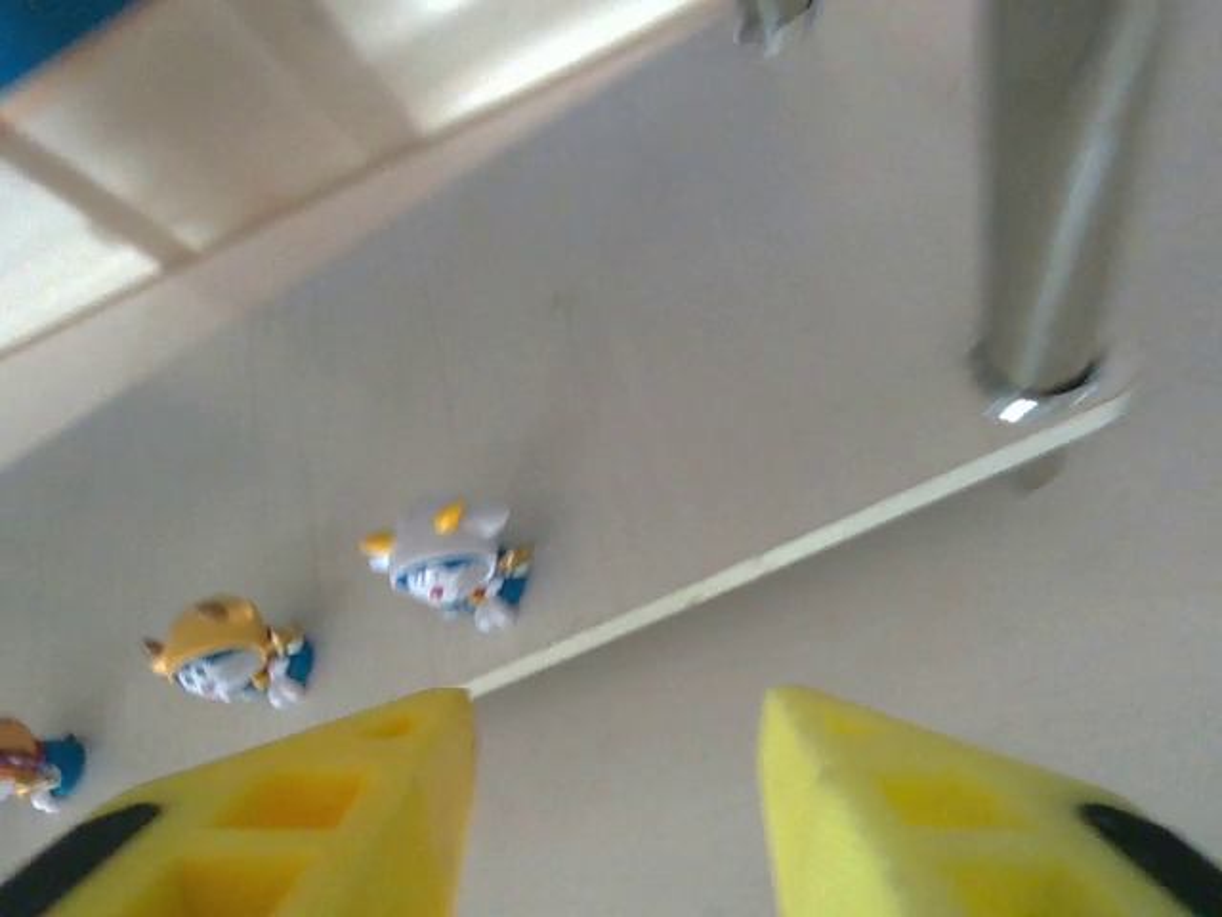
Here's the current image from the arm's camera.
(1) The small figurine at 222,654 — real length? A rough figure will do. Say it as you would aloud.
Solution: Forty-three millimetres
(2) Report the depth value at the small figurine at 222,654. A rough figure will do. Say it as you would aloud.
Solution: Two hundred thirteen millimetres
(3) Can I get the width of the small figurine at 222,654? A rough figure will do. Say it as you would aloud.
Solution: Thirty millimetres
